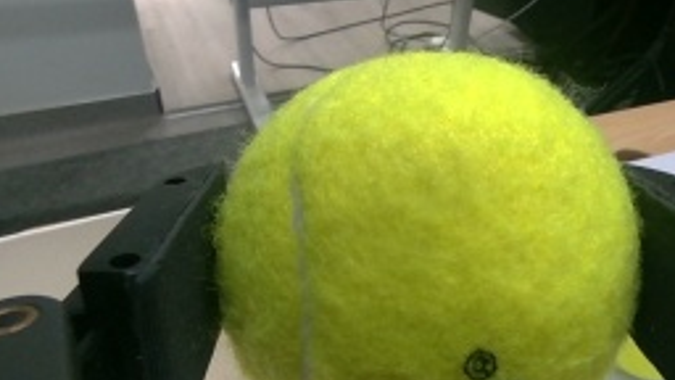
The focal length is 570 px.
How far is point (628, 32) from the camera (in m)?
1.666
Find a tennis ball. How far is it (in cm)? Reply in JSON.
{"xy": [425, 225], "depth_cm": 7.7}
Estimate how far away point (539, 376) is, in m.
0.082
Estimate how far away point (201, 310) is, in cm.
9.3
